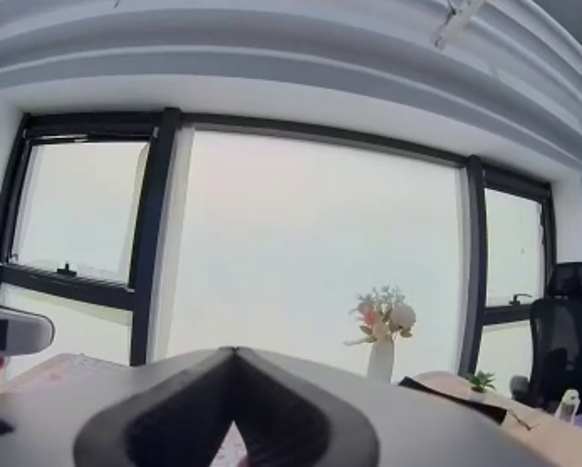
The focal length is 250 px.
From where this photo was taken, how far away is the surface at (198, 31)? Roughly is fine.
825 millimeters
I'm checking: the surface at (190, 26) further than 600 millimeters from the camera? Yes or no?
yes
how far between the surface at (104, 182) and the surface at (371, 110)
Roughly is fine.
1295 millimeters
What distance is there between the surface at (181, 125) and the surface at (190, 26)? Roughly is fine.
460 millimeters
